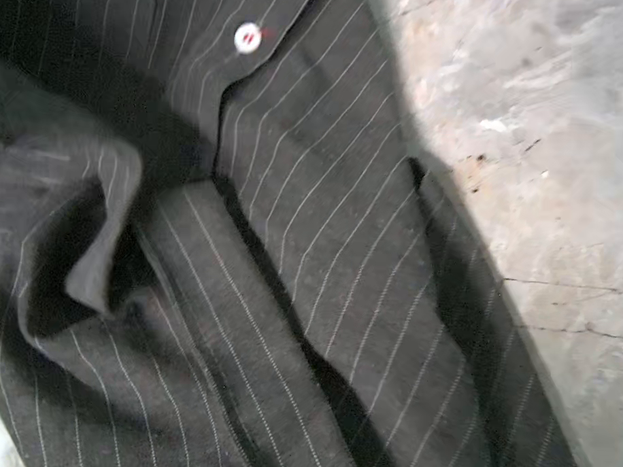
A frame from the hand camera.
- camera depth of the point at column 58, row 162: 0.207 m.
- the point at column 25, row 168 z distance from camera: 0.214 m.
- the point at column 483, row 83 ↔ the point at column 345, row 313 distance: 0.121 m.
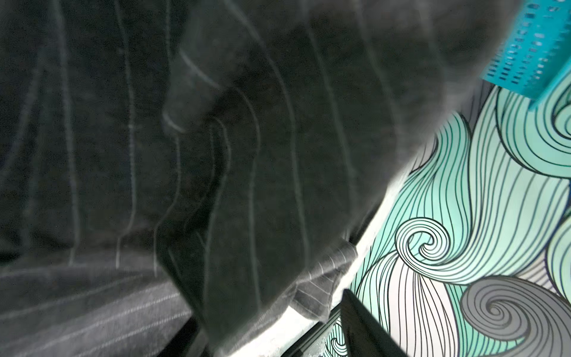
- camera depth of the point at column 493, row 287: 0.386 m.
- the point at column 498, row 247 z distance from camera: 0.383 m.
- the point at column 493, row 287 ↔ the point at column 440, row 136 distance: 0.296 m.
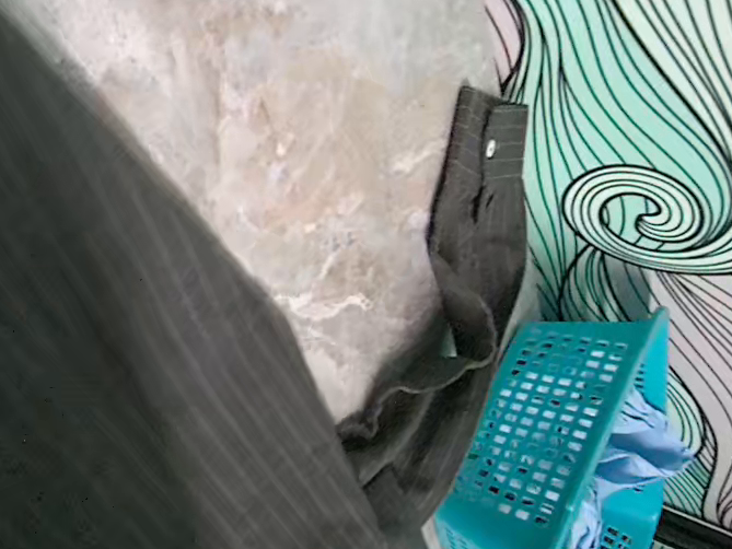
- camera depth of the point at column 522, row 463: 0.648 m.
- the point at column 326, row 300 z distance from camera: 0.445 m.
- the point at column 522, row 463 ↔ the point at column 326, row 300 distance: 0.275 m.
